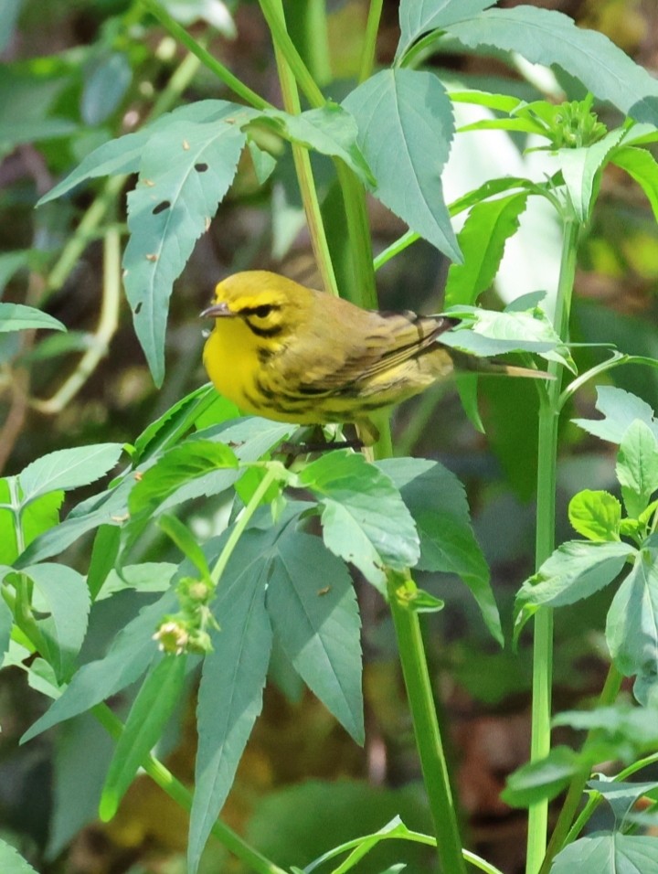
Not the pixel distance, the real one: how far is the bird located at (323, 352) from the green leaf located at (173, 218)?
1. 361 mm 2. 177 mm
2.
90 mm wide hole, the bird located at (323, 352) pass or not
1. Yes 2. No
1.
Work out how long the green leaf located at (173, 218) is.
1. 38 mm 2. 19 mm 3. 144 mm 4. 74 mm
4.
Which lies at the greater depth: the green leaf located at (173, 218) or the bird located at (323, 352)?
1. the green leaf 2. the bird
2.
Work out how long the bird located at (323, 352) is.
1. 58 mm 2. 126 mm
2.
